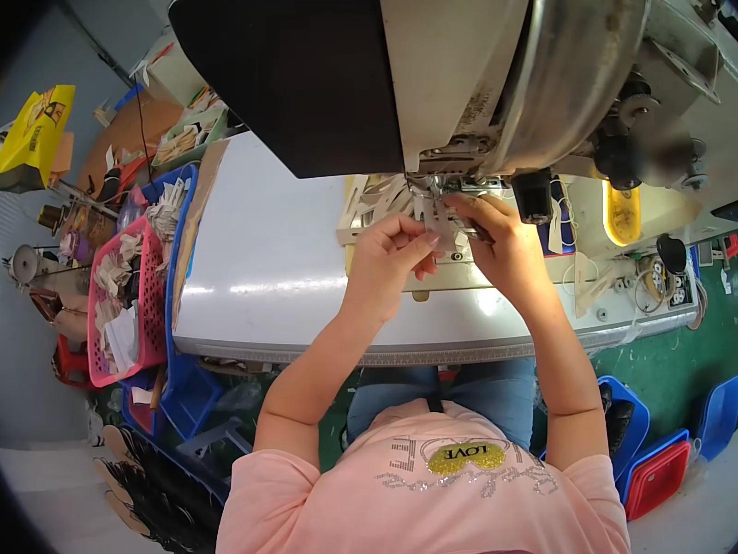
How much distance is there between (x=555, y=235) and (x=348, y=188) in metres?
0.357

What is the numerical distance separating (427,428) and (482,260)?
26.3 cm

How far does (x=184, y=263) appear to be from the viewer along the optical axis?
53.1cm

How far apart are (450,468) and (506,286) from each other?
0.188m

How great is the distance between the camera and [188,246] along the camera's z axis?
0.538 meters

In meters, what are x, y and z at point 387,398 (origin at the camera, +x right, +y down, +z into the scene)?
(0.033, 0.229, 0.501)

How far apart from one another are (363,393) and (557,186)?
21.44 inches

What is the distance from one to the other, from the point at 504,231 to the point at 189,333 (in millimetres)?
586

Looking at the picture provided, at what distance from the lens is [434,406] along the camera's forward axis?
42.8 centimetres

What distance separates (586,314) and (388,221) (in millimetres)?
375

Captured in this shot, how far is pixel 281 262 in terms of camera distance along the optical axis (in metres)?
0.888

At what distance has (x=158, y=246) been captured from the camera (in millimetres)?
606

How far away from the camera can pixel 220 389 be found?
115.6cm

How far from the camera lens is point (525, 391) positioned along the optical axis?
18.34 inches

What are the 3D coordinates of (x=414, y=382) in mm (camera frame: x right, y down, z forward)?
(89, 213, 541)

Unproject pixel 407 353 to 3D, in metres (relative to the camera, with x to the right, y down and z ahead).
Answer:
(0.058, 0.118, 0.423)

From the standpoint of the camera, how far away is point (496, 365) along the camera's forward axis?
0.505 m

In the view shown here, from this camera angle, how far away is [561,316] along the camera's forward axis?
0.788 ft
